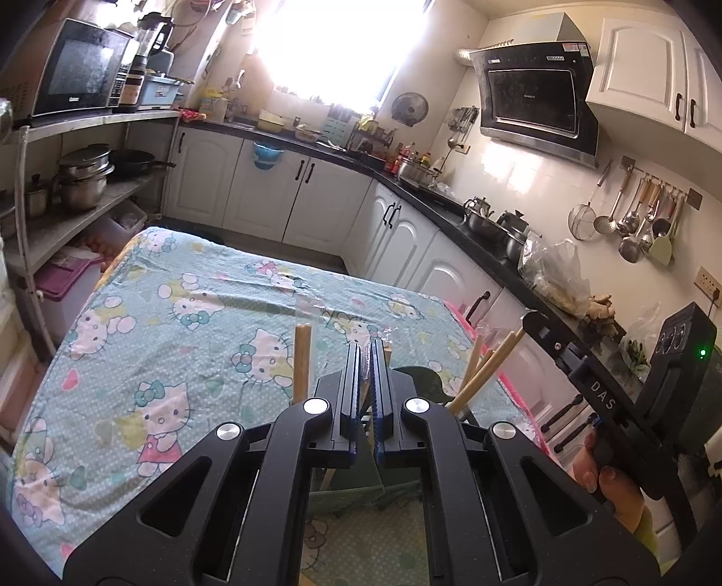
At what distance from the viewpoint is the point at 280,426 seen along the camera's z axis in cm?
6.6

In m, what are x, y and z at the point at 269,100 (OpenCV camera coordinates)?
(-0.668, -1.378, 1.631)

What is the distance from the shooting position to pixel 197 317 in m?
0.35

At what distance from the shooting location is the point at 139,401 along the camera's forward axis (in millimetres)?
211

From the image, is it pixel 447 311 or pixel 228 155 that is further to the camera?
pixel 228 155

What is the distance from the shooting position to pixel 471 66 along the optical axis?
66.11 inches

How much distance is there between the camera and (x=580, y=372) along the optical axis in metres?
0.12

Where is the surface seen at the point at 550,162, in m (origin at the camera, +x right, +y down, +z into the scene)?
(0.970, -0.643, 1.074)

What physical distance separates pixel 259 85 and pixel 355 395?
2210 mm

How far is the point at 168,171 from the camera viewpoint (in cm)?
123.1

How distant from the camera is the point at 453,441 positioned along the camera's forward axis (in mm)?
63

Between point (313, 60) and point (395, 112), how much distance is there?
786 mm

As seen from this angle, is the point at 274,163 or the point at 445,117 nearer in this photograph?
the point at 274,163

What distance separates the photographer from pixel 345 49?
1.58m

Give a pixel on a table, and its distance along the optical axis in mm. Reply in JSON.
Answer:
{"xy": [149, 316], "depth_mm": 309}

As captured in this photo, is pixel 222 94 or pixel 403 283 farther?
pixel 222 94

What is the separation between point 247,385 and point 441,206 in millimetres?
1212

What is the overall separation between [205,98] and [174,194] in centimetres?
76.2
